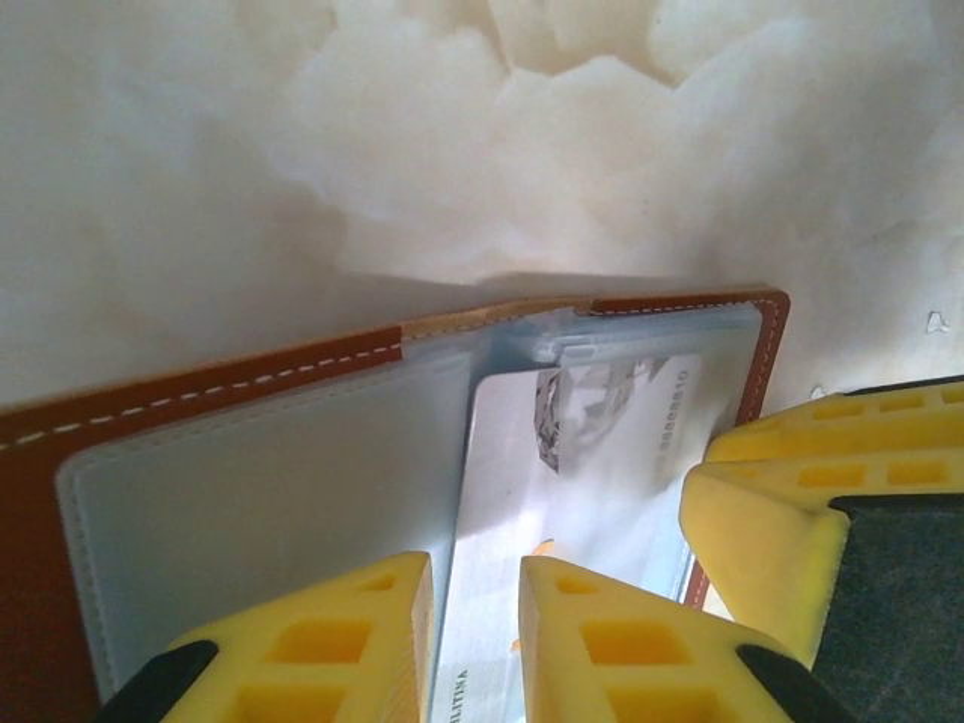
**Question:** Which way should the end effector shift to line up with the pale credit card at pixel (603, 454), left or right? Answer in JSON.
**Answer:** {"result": "right"}

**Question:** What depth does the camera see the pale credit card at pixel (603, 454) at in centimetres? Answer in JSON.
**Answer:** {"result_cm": 11.7}

